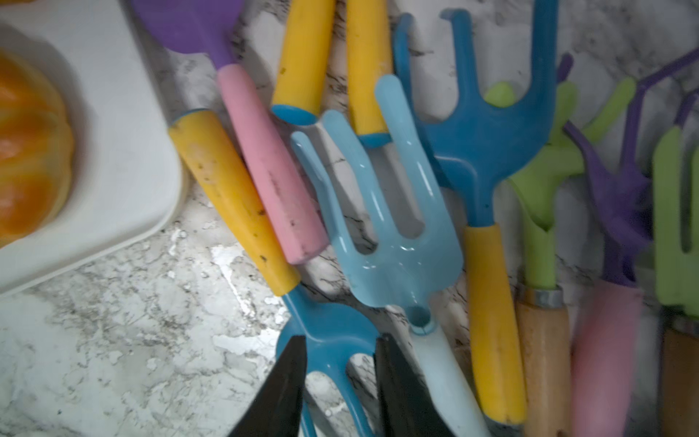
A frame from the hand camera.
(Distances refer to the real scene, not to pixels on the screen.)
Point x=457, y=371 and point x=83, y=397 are 9.6 inches apart.
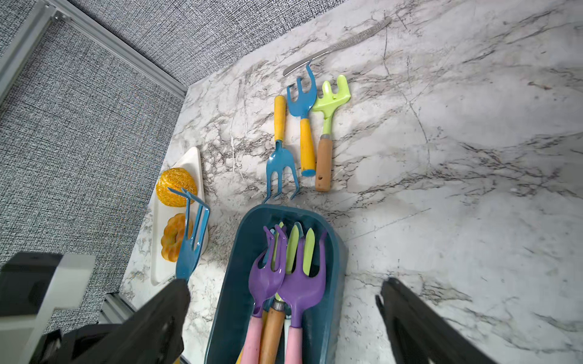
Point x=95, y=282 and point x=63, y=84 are 22.9 inches apart.
